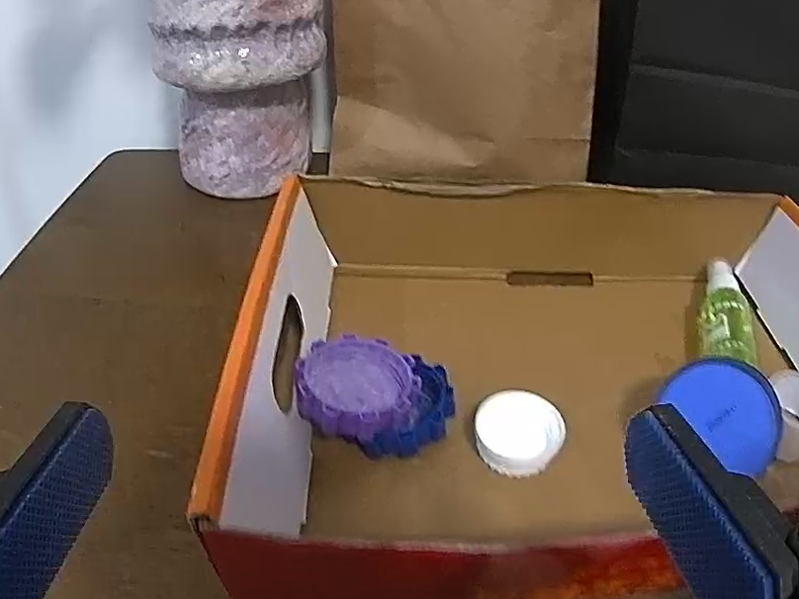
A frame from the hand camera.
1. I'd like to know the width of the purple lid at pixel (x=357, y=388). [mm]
~52 mm.
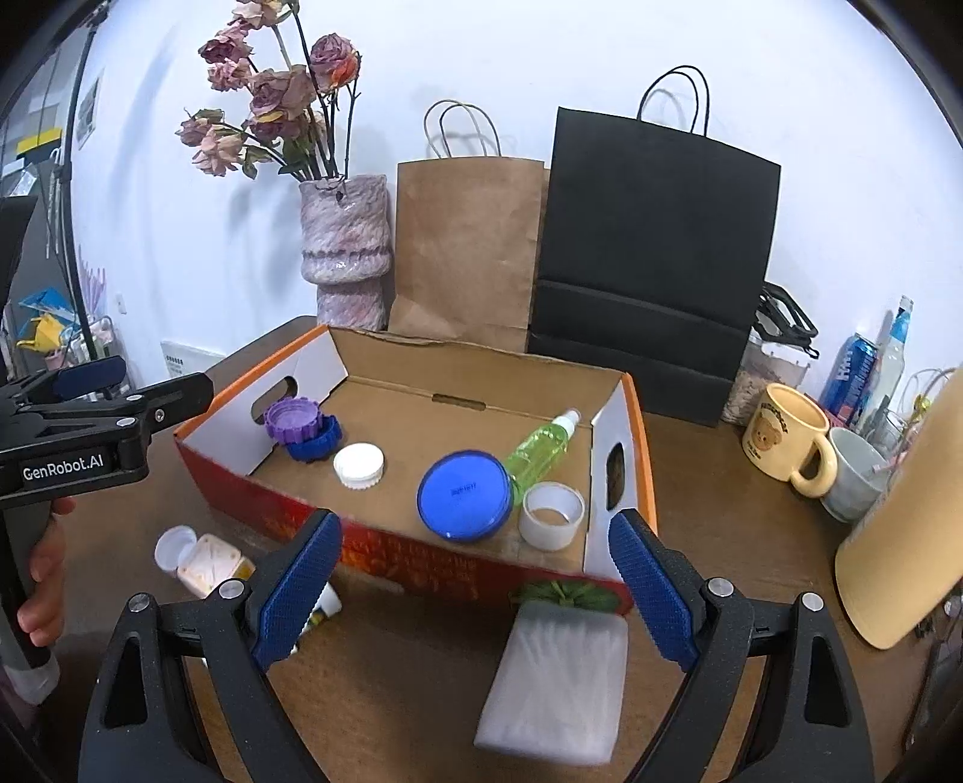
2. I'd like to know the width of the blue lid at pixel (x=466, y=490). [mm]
~66 mm.
